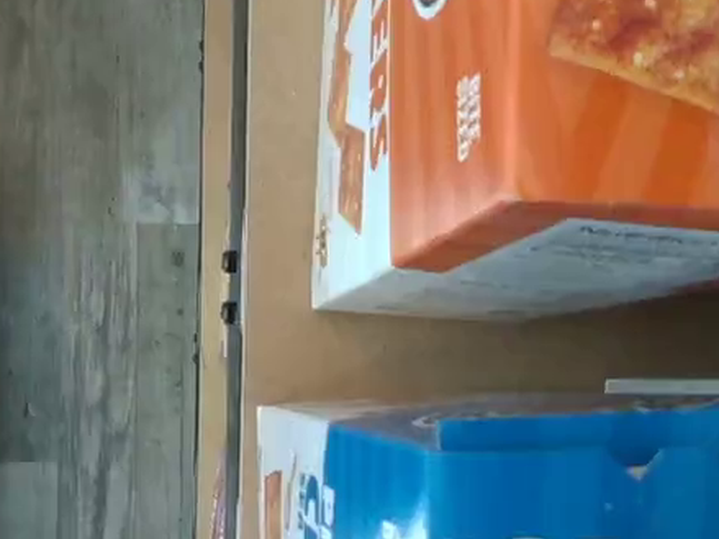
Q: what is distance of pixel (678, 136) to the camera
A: Looking through the camera, pixel (678, 136) is about 0.141 meters away.
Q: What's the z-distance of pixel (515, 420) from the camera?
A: Along the camera's viewing axis, pixel (515, 420) is 0.133 meters out.
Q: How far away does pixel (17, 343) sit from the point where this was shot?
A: Pixel (17, 343) has a depth from the camera of 1.012 meters.
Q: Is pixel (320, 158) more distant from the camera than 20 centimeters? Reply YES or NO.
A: YES
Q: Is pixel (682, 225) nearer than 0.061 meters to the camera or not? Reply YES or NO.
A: NO
